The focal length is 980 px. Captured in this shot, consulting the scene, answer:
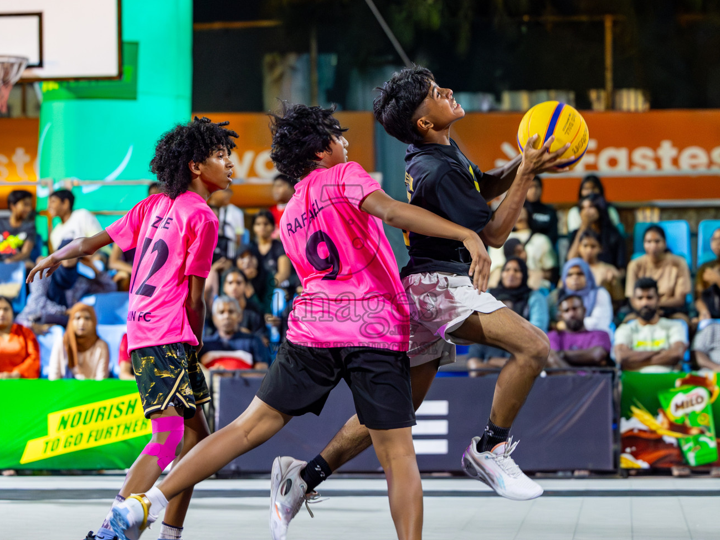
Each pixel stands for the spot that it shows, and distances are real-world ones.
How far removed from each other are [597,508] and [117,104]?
10876 mm

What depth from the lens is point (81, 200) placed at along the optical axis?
1514 centimetres

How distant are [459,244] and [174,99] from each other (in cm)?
1198

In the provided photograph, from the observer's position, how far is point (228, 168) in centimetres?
517

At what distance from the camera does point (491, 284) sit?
38.9ft

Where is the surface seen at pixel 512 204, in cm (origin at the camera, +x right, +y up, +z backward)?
(71, 31, -453)

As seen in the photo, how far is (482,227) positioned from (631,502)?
163 inches

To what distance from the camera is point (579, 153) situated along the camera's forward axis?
4700mm

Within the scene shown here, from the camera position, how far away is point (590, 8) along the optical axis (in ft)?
54.3

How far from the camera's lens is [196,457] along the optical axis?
4.48 meters

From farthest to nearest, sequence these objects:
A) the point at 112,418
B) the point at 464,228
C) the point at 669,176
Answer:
1. the point at 669,176
2. the point at 112,418
3. the point at 464,228

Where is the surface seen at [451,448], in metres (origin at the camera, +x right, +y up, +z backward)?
(0.90, -1.75, -9.58)

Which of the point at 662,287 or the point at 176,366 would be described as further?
the point at 662,287

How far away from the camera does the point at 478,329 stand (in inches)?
180

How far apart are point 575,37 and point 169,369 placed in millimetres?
13464

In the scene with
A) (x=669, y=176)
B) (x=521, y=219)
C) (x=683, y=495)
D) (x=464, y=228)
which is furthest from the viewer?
(x=669, y=176)

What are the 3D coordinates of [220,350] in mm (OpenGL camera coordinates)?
(-1545, -887, -10785)

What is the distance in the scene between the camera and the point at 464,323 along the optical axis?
4.59m

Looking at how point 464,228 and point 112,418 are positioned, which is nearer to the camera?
point 464,228

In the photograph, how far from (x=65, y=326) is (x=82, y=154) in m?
4.52

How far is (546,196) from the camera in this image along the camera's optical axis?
1518cm

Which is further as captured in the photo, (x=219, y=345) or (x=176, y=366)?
(x=219, y=345)

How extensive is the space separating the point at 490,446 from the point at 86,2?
1157 cm
